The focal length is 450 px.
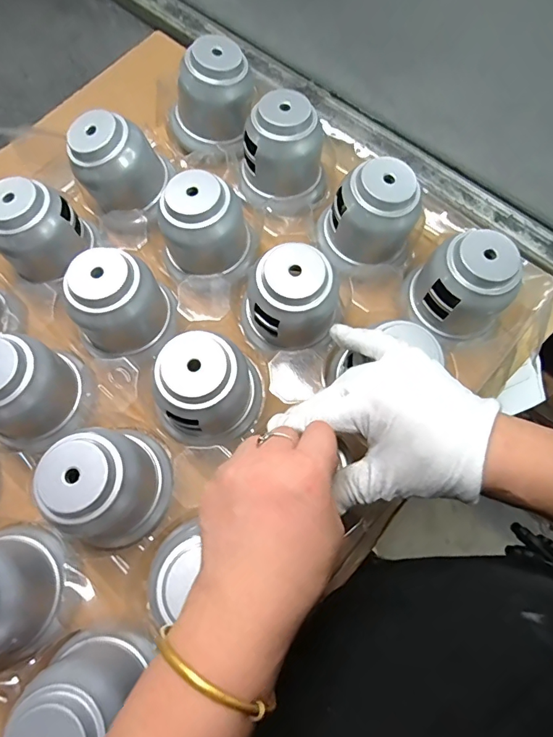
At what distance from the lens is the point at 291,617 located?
0.20 meters

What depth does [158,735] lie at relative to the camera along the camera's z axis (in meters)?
0.18

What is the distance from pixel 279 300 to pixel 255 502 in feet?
0.56

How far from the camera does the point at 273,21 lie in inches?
27.62

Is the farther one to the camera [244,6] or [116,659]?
[244,6]

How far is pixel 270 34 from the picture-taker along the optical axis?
0.70 m

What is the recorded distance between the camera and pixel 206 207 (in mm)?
367

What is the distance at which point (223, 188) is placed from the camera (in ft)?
1.23

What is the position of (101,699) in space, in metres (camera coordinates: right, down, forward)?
(-0.103, 0.195, 0.263)

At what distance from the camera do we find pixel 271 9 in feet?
2.32

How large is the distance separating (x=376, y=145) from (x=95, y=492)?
55.0 cm

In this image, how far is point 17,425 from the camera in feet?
1.15

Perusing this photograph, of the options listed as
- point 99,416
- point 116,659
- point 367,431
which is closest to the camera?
point 367,431

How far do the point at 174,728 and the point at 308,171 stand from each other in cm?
43.4

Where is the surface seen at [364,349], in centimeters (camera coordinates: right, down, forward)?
(6.1, -1.3, 30.9)

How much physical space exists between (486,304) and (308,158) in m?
0.22

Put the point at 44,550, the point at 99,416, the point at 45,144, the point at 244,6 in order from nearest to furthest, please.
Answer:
the point at 44,550 → the point at 99,416 → the point at 45,144 → the point at 244,6

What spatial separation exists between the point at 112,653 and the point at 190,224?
32.2cm

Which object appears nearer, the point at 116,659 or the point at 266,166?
the point at 116,659

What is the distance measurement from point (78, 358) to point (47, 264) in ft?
0.31

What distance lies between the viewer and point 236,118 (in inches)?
18.33

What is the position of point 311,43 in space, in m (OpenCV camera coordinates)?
(0.053, -0.492, 0.674)
